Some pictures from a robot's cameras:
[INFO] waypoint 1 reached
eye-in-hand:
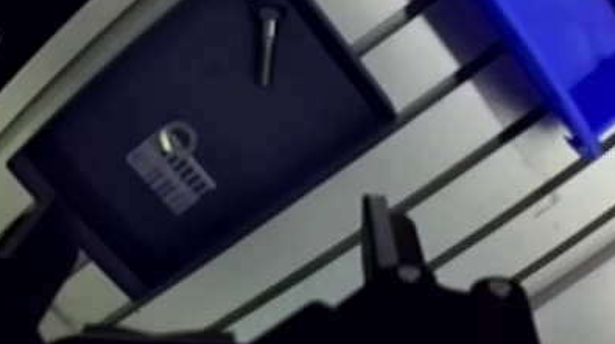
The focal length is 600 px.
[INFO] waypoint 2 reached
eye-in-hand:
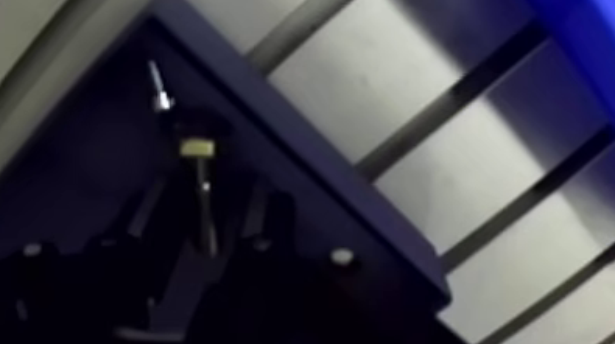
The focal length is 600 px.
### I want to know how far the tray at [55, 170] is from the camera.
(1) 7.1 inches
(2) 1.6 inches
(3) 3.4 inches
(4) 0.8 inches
1

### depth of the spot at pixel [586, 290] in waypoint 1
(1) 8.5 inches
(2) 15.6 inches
2

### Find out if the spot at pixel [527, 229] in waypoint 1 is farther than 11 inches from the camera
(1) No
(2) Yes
2

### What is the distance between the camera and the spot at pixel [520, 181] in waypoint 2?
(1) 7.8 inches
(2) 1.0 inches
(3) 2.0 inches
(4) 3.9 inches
1

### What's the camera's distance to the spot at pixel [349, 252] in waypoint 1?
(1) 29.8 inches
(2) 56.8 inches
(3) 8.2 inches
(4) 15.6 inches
4

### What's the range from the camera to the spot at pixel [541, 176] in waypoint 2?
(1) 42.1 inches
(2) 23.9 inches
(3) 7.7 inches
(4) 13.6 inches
3

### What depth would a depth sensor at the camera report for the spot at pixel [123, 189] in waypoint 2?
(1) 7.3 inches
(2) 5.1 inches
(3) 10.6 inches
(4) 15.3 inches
1

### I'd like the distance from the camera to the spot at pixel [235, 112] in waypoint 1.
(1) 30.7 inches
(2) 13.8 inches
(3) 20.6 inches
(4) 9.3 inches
2

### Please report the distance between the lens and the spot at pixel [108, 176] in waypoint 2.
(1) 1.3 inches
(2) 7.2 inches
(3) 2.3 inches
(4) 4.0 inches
2

